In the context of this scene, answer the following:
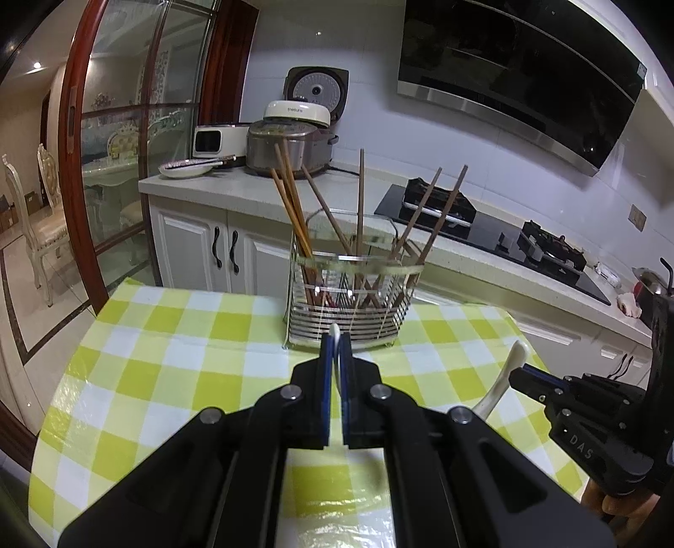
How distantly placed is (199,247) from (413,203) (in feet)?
2.124

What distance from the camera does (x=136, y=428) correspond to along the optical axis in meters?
0.187

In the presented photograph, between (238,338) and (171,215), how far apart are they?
60.6 centimetres

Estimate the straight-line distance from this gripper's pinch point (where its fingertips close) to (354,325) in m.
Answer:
0.195

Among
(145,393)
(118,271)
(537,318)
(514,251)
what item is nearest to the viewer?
(145,393)

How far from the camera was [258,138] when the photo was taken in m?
0.687

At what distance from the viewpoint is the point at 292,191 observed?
0.949 ft

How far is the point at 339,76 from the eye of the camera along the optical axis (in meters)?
0.784

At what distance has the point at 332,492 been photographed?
0.188 m

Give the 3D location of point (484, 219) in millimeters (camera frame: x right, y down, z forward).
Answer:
(517, -202, 784)

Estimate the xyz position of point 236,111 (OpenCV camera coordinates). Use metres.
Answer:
(-0.482, -0.800, 1.001)

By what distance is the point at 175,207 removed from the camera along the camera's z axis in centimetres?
67.8

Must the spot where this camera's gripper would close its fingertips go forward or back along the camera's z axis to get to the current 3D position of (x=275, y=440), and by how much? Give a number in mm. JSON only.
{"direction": "back", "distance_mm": 73}

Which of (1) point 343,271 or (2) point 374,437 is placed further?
(1) point 343,271

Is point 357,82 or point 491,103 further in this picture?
point 357,82

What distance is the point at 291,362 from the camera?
32.4cm

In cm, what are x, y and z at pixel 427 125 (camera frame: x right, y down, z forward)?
(36.1, -60.2, 85.7)

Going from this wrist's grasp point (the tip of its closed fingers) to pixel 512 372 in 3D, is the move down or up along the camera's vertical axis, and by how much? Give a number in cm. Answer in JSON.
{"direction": "down", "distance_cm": 4.2}

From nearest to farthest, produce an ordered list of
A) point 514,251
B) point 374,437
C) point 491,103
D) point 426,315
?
point 374,437 → point 426,315 → point 514,251 → point 491,103

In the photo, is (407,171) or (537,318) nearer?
(537,318)

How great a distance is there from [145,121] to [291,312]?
1.008 m

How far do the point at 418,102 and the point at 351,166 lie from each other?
0.400 m

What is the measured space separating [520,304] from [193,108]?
144.2 centimetres

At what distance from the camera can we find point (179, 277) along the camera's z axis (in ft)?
2.736

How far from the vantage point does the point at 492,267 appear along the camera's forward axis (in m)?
0.471

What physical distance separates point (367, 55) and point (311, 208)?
799mm

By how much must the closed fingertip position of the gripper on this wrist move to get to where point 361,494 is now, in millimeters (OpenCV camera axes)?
(25, 178, 59)
